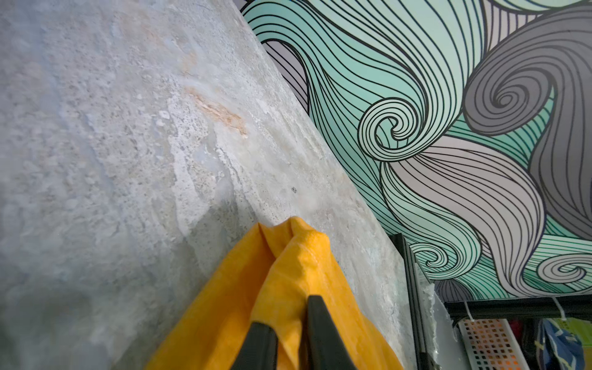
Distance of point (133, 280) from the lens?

~3.8 inches.

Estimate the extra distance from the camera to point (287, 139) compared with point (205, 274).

~4.8 inches.

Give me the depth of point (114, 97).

~4.6 inches.

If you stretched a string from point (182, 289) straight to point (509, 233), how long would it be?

~22.7 inches.

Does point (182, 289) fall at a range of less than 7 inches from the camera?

Yes.

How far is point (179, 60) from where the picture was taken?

~6.4 inches.

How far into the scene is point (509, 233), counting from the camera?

~16.2 inches.

